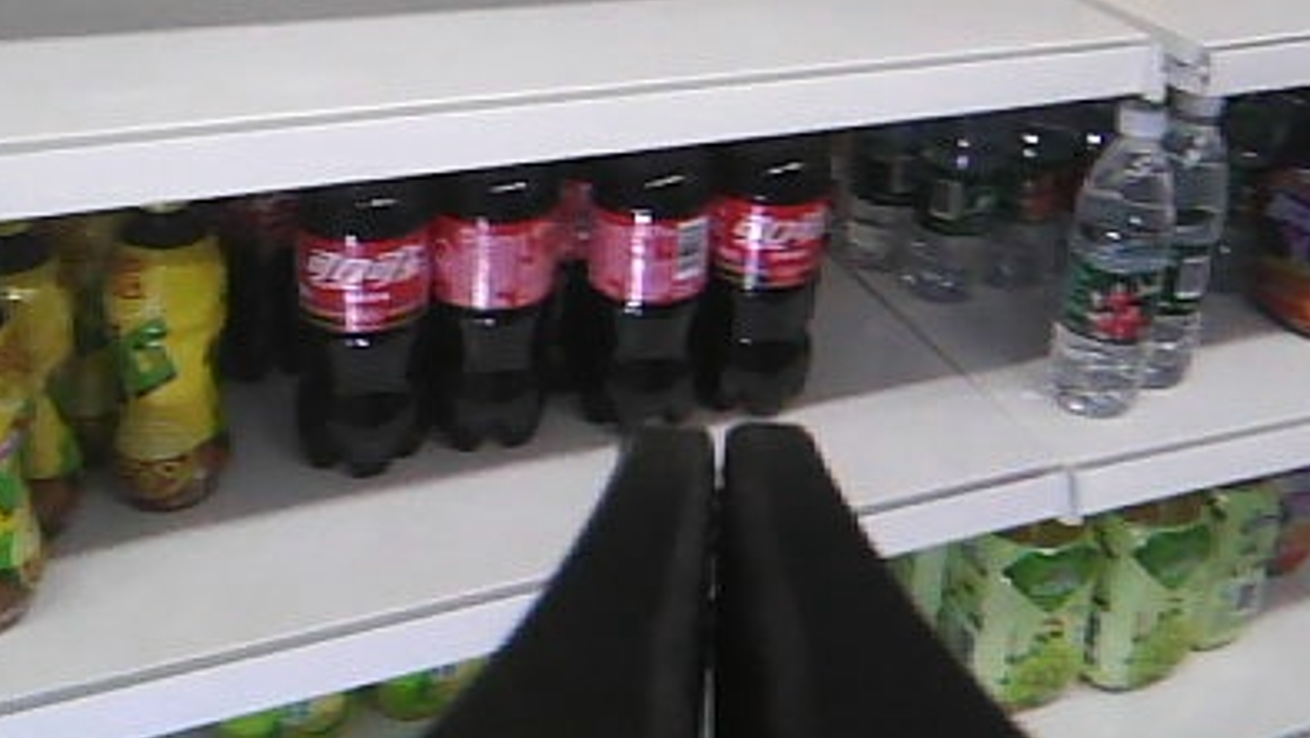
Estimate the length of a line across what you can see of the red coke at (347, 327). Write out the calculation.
Actual size: about 6.7 cm
Opposite edges: (304, 327), (420, 327)
Size in pixels = 420 - 304 = 116 px
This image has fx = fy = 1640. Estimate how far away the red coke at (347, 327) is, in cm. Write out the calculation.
Distance from the camera = focal length * actual size / size in pixels = 1640 * 6.7 / 116 = 94.7 cm
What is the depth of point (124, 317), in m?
0.903
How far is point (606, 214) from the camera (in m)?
1.013
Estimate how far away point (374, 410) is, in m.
0.991
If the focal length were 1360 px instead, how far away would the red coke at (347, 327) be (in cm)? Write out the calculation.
Distance from the camera = focal length * actual size / size in pixels = 1360 * 6.7 / 116 = 78.6 cm
